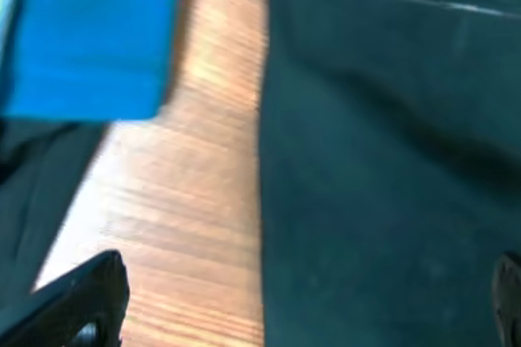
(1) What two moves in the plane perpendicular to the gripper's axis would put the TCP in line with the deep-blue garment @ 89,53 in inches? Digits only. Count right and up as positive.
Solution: [-3.6, 0.7]
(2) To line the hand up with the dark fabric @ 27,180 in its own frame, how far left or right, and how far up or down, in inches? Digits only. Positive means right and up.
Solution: [-5.1, -1.5]
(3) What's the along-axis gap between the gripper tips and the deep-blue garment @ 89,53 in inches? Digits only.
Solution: 4.0
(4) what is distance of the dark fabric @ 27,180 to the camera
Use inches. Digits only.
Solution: 7.7
